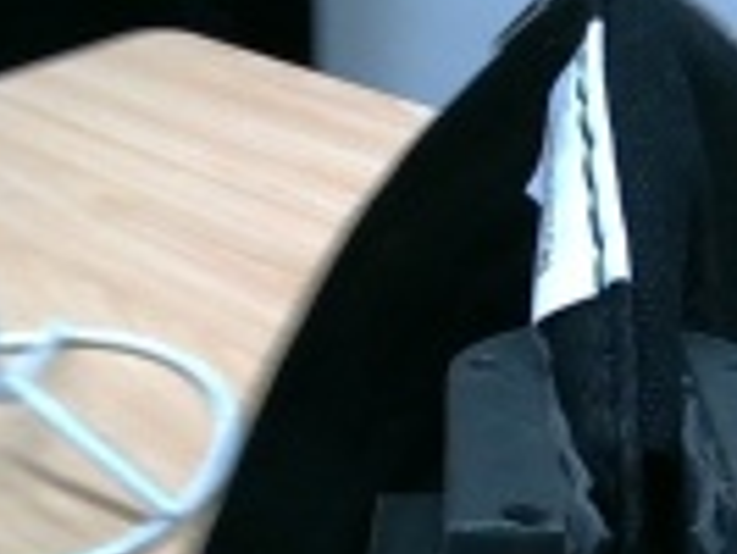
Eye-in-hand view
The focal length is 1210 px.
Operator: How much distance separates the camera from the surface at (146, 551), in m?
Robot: Maybe 0.361 metres.
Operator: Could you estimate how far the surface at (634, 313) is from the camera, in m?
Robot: Maybe 0.096 metres.
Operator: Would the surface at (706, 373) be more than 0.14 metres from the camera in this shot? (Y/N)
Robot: N.
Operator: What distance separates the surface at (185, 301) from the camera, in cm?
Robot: I'd say 48.9 centimetres.
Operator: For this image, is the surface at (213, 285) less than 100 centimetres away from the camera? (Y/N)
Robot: Y.
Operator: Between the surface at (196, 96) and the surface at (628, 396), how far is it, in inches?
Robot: Close to 23.9 inches.
